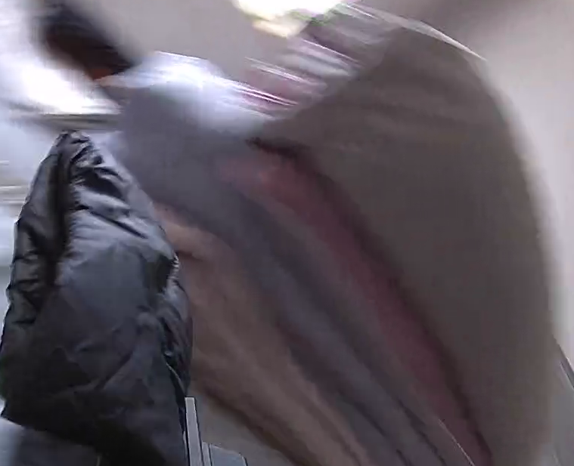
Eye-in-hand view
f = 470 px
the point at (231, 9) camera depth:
66.3 inches
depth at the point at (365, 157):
16.5 inches
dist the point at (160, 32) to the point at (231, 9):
11.8 inches
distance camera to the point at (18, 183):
14.5 inches
